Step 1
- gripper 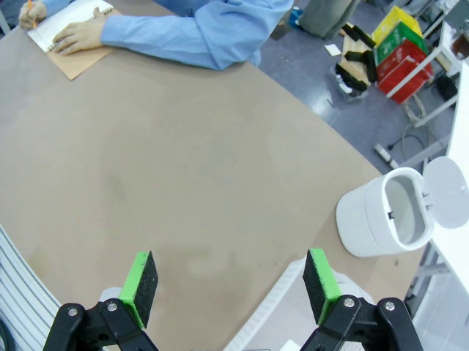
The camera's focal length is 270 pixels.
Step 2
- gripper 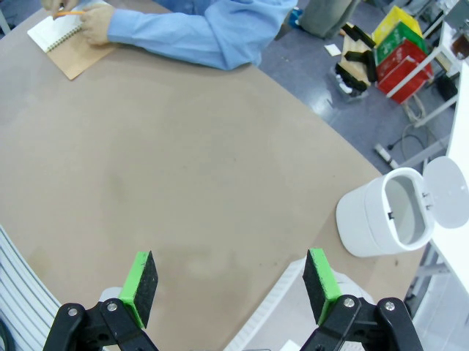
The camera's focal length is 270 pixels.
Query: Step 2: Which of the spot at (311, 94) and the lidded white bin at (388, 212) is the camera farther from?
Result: The spot at (311, 94) is the farther one.
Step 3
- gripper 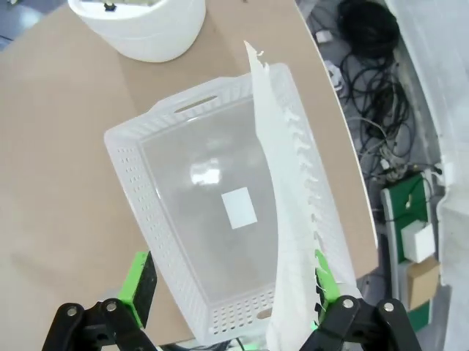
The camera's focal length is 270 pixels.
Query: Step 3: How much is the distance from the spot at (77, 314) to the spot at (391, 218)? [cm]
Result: Somewhere around 129.1 cm.
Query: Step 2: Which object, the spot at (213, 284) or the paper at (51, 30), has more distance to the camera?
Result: The paper at (51, 30) is farther.
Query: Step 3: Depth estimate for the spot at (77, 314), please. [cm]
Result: About 7.8 cm.
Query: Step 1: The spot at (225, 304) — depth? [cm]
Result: The spot at (225, 304) sits about 39.5 cm away.
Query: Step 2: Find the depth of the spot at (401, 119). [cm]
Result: Approximately 185.5 cm.
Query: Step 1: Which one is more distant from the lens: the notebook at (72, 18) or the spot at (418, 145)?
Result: The more distant is the spot at (418, 145).
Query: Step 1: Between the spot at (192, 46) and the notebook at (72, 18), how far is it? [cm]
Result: Around 36.9 cm, point to point.
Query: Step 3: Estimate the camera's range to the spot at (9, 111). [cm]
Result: 32.1 cm, roughly.
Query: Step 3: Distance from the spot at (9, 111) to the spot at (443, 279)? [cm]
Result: Best guess: 206.9 cm.
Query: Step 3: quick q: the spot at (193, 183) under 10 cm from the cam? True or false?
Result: false
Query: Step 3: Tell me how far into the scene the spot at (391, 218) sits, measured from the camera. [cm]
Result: Roughly 109.3 cm.
